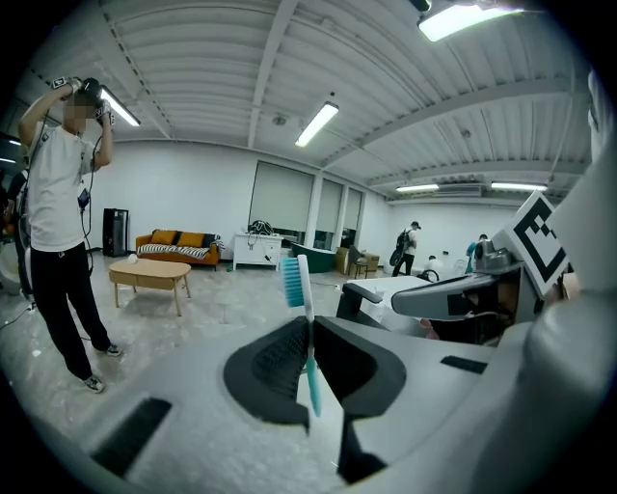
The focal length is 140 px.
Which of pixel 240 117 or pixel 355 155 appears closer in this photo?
pixel 240 117

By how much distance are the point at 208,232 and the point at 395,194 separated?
6.052 m

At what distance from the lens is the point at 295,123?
2.112 meters

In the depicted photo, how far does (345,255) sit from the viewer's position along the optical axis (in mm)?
3813

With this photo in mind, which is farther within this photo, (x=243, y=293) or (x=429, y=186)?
(x=429, y=186)

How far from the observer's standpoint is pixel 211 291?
1.779 metres

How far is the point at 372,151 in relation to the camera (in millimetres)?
2636

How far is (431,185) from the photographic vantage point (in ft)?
9.399

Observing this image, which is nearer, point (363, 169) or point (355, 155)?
point (355, 155)

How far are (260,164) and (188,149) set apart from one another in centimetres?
176.9

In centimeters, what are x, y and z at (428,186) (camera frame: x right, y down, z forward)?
(307.2, -152.7, 293.9)

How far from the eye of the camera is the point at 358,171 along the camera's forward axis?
12.351 ft

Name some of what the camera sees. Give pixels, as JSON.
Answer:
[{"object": "toothbrush", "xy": [311, 370]}]

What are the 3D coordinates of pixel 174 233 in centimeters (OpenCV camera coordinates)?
(-277.6, -28.2, 241.8)

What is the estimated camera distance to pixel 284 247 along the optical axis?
3.914m

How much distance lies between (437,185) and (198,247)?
18.407 feet

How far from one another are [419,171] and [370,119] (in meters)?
2.059

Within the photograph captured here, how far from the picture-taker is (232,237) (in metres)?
3.203
